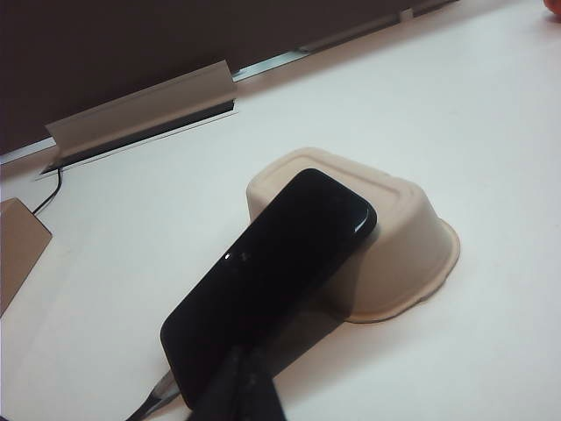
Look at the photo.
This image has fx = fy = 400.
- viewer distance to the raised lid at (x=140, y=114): 29.0in
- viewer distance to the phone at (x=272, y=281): 9.8in
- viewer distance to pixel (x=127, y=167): 23.9in
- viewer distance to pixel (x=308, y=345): 10.2in
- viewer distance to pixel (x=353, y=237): 9.2in
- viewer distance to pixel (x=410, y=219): 9.7in
